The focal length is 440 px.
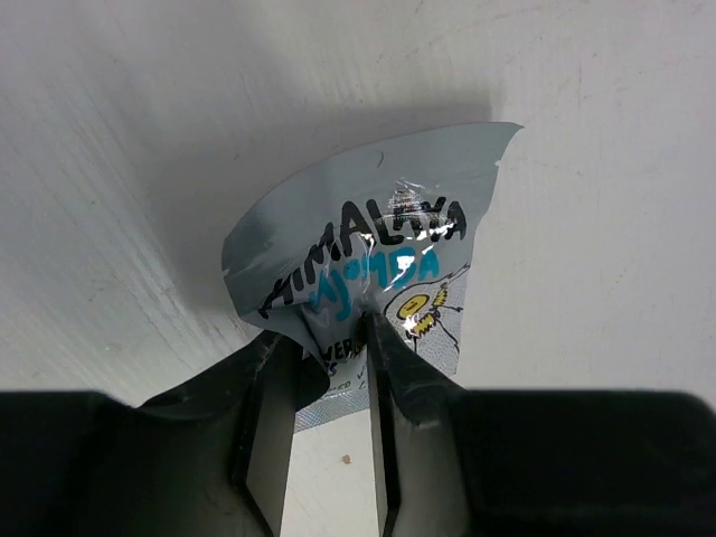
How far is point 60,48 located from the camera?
0.325ft

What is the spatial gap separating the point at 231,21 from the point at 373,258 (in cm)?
7.2

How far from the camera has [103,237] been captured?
123 mm

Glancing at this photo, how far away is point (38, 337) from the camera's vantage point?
13.3cm

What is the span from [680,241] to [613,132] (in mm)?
71

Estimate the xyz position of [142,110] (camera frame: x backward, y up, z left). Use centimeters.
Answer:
(-10.9, 4.1, 5.2)

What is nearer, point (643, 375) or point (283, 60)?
point (283, 60)

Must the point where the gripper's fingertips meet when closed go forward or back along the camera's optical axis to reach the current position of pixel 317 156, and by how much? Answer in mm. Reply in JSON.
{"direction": "back", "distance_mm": 24}

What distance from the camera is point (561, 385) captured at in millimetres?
215

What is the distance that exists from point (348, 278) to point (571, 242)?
0.095m

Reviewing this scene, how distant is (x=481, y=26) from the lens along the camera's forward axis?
12.0 centimetres

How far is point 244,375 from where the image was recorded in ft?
0.295

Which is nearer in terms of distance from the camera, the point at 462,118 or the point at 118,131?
the point at 118,131

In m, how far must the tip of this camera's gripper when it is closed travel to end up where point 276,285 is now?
0.030

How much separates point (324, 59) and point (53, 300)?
0.104 m

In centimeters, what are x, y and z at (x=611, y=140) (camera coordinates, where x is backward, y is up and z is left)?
(-15.0, 4.6, -9.0)

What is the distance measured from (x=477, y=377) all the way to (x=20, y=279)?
0.566 ft

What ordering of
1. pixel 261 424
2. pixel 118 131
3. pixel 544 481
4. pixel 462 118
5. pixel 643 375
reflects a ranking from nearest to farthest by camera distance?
pixel 544 481
pixel 261 424
pixel 118 131
pixel 462 118
pixel 643 375

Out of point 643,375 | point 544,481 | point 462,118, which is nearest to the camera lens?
point 544,481

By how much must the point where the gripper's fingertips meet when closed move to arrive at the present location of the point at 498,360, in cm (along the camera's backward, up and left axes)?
(-4.4, -2.2, -7.1)

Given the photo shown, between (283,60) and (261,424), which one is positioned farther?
(283,60)

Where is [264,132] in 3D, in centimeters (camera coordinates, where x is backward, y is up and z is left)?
(-11.9, 3.8, 2.3)

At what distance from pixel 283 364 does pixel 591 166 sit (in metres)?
0.125

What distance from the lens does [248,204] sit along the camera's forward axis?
0.416 feet

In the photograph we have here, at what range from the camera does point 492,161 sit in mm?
134

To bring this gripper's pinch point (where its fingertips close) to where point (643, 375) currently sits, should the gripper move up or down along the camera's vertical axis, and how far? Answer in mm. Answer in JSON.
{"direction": "down", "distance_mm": 38}

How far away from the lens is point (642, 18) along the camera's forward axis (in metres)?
0.130
